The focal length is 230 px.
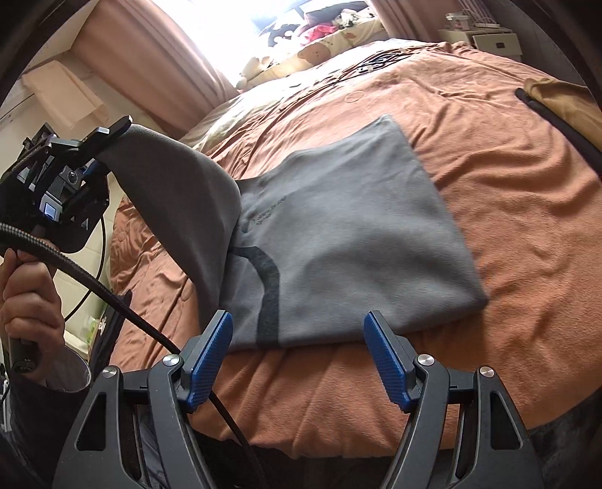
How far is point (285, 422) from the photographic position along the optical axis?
0.15 meters

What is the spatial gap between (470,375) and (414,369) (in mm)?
26

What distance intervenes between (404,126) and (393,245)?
0.25 metres

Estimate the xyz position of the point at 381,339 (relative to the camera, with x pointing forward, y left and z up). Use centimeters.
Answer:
(9.0, -3.3, -3.4)

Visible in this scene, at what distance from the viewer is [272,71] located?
4.189ft

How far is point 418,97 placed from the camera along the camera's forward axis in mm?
337

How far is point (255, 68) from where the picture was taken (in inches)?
49.58

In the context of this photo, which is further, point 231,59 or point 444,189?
point 231,59

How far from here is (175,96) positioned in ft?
4.23

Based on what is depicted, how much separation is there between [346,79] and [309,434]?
89.3cm

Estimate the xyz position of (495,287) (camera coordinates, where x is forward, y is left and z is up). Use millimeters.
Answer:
(130, -142, -22)

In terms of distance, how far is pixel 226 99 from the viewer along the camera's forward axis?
4.479 feet

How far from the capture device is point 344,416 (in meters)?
0.13

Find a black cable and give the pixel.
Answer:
(113, 296)

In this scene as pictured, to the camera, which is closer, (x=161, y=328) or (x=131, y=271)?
(x=161, y=328)

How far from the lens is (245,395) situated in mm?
184

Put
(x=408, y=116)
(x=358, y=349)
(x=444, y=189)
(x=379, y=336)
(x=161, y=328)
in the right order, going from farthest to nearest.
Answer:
1. (x=161, y=328)
2. (x=408, y=116)
3. (x=444, y=189)
4. (x=358, y=349)
5. (x=379, y=336)

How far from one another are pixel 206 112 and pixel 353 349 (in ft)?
6.10

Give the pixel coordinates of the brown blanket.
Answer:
[508, 211]
